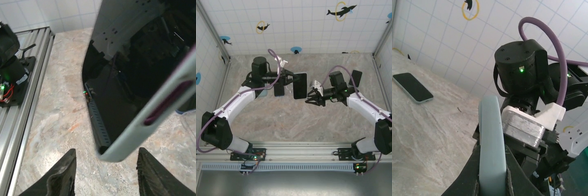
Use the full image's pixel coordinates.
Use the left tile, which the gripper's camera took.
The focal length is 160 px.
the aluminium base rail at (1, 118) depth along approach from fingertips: 244 millimetres
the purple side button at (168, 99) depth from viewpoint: 45 millimetres
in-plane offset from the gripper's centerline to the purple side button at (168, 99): 16 millimetres to the right / 53 millimetres up
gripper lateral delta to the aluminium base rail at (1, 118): 250 millimetres to the left
